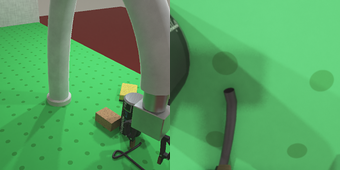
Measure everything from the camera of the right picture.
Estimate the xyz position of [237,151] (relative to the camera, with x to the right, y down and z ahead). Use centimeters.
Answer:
(-1.1, 4.4, 14.8)

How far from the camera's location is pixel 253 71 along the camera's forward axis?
120mm

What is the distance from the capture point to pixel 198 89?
127 millimetres

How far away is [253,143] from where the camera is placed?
0.145 meters

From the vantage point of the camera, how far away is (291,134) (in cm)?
13.9

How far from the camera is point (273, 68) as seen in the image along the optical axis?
0.388 feet

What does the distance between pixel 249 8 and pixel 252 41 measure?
1.6cm

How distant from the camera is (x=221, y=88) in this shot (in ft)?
0.413

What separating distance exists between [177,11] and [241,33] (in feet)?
0.103

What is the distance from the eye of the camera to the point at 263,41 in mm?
112

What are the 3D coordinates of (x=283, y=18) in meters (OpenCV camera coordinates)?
(0.014, -0.032, 0.106)

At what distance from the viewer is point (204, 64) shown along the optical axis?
12.0cm

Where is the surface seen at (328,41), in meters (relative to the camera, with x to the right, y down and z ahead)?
(0.037, -0.022, 0.109)

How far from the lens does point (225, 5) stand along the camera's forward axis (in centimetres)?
10.4
